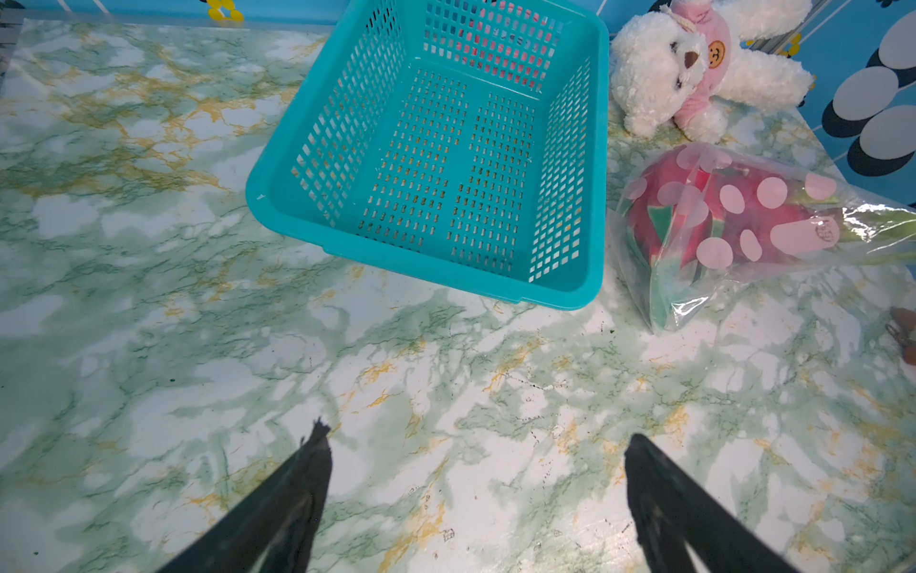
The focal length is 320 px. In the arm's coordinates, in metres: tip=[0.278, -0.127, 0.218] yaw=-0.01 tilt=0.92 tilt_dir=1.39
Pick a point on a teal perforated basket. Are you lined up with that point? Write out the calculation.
Teal perforated basket: at (431, 164)
Going straight down, the gripper lands at: (421, 437)
Gap right in the image ≈ -0.006 m (measured in the arm's xy plane; from this camera angle, the point appears right of the landing spot)
Gap up in the image ≈ 0.273 m
Image right, in the arm's axes = (cos(yaw), sin(yaw)) = (cos(-0.01), sin(-0.01)) = (1.000, -0.010)
Image up, in the arm's axes = (-sin(yaw), cos(yaw)) = (0.010, 1.000)
Move = gap right * image right + gap up * image up = -0.006 * (1.000, -0.010) + 0.273 * (0.010, 1.000) = (-0.003, 0.273) m
Target = tip + move = (0.278, -0.127) + (-0.003, 0.273) = (0.275, 0.146) m
Length of the move = sqrt((-0.003)^2 + 0.273^2) = 0.273 m
Lined up (within 0.02 m)? 0.273 >= 0.02, so no
